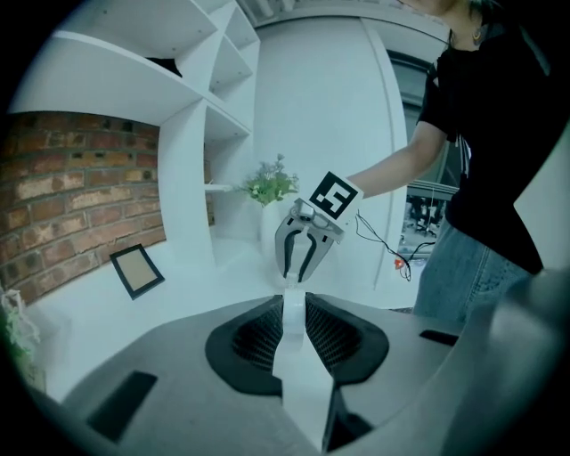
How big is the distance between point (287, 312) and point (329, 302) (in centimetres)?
3.5

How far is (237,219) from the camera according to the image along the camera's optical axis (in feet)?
1.98

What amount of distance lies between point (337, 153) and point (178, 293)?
959 mm

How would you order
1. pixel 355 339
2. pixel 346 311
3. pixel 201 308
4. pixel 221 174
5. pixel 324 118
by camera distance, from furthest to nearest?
pixel 324 118, pixel 221 174, pixel 201 308, pixel 346 311, pixel 355 339

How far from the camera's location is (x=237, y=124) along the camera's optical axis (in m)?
0.40

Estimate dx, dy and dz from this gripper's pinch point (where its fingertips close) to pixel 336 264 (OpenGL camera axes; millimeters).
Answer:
(316, -190, -765)

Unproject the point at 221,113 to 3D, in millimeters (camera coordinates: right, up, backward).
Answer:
(-207, 354, -312)

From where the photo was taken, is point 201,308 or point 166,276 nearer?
point 201,308

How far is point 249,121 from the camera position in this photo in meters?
0.47

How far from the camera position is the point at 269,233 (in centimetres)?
43.1

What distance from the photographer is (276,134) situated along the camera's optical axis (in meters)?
0.77

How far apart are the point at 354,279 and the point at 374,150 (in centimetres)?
88.0

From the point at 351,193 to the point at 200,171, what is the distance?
0.35 metres

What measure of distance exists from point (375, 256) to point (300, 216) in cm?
87.9

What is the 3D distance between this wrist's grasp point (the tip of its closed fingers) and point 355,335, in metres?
0.06

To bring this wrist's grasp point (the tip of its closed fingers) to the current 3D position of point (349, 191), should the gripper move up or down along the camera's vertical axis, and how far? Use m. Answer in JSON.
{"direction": "up", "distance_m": 0.105}

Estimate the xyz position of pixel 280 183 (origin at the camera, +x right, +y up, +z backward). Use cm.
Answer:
(-2.5, 14.5, -41.4)

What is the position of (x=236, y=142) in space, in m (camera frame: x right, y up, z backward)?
(-0.229, 0.376, -0.510)

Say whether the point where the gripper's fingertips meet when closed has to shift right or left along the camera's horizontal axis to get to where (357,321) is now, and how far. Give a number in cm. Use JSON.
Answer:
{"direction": "right", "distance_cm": 3.0}

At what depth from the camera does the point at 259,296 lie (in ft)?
0.95

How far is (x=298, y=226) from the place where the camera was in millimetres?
233

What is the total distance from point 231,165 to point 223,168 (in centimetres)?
4.3

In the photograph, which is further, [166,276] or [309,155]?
[309,155]

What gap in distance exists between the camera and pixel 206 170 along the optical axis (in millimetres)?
577

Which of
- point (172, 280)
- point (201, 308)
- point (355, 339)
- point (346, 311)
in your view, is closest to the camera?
point (355, 339)

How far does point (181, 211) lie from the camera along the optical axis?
0.34 metres

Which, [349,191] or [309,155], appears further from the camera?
[309,155]
